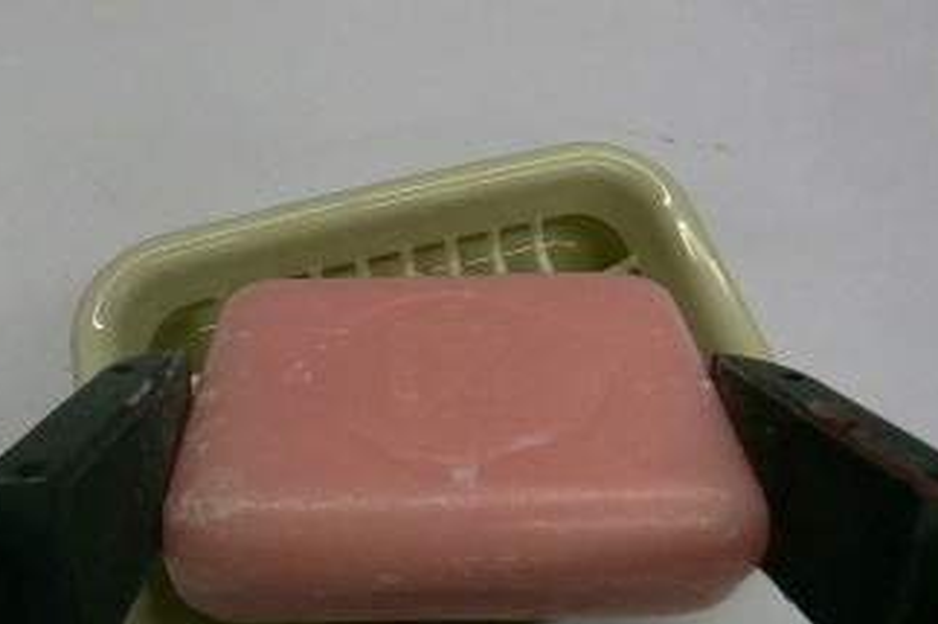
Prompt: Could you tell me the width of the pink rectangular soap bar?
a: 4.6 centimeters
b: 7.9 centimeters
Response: a

